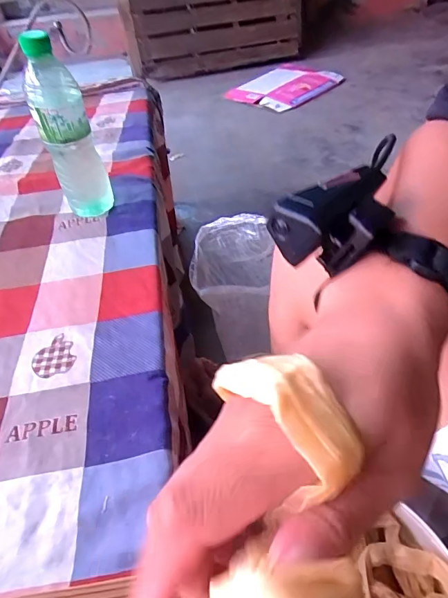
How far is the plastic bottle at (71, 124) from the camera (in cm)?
48.9
